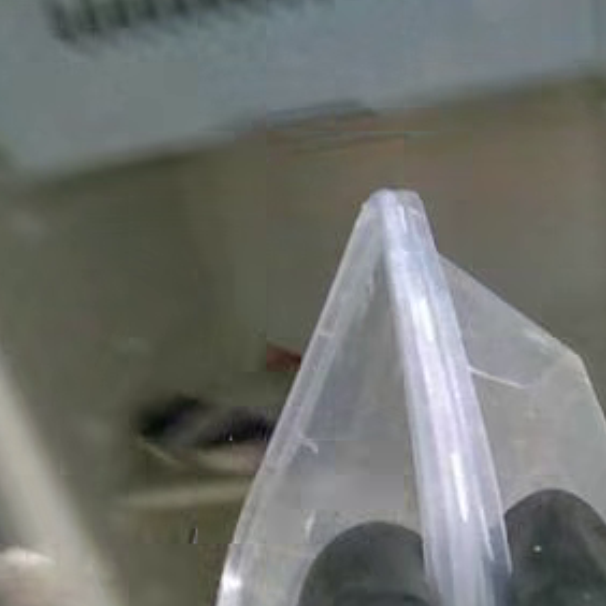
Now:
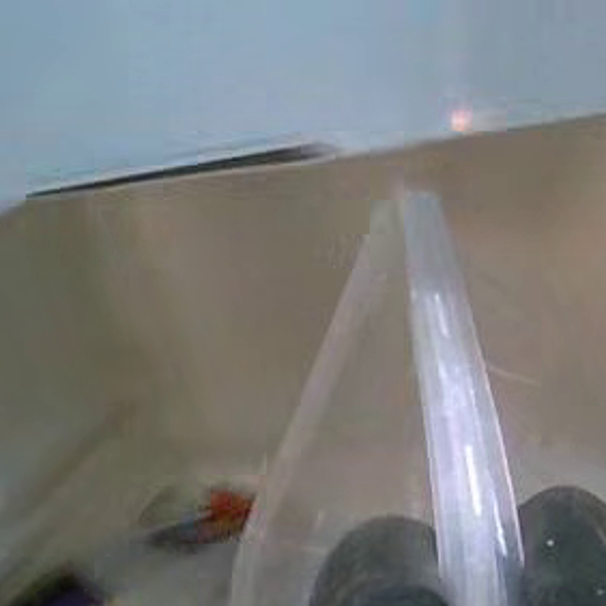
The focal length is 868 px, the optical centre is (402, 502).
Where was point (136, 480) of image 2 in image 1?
[212, 360]
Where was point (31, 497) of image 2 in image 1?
[157, 349]
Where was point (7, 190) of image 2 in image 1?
[203, 126]
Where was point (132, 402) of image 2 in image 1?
[208, 313]
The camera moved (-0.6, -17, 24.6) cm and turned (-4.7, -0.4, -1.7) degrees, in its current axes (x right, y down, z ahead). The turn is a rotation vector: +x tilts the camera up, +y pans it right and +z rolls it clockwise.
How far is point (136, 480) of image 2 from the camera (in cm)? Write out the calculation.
In image 1: (212, 360)
Lens distortion: small
With the camera's turn undone = (212, 360) rotated by (4.7, 0.4, 1.7) degrees = (221, 280)
Disparity in y = 280 - 480 = -200 px
Pixels from centre = 280 - 502 = -222 px
Depth = (focal length * move down - pixels from centre * move ahead) / disparity = (868 * (-17) - (-222) * 24.6) / (-200) = (-14756 - (-5461.2)) / (-200) = -9294.8 / (-200) = 46.5 cm
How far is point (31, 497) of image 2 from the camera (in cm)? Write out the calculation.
In image 1: (157, 349)
Lens distortion: small
With the camera's turn undone = (157, 349) rotated by (4.7, 0.4, 1.7) degrees = (165, 267)
Disparity in y = 267 - 497 = -230 px
Pixels from centre = 267 - 502 = -235 px
Depth = (focal length * move down - pixels from centre * move ahead) / disparity = (868 * (-17) - (-235) * 24.6) / (-230) = (-14756 - (-5781)) / (-230) = -8975 / (-230) = 39.0 cm
